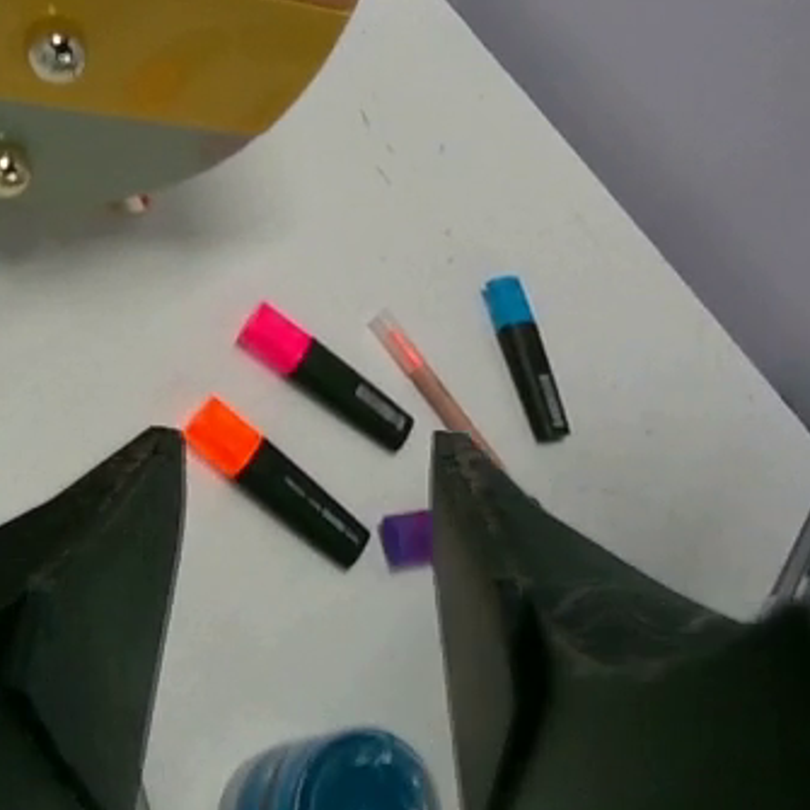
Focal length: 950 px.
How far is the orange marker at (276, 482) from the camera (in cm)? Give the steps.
True span ≈ 10.4 cm
Endpoints: (194, 414), (360, 552)
Span in the image = √((360 - 194)² + (552 - 414)²) = 216 px
Depth = focal length × true span / span in the image = 950 × 10.4 / 216 = 45.7 cm
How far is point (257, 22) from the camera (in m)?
0.363
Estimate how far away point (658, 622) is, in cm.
7.4
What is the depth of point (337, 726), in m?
0.427
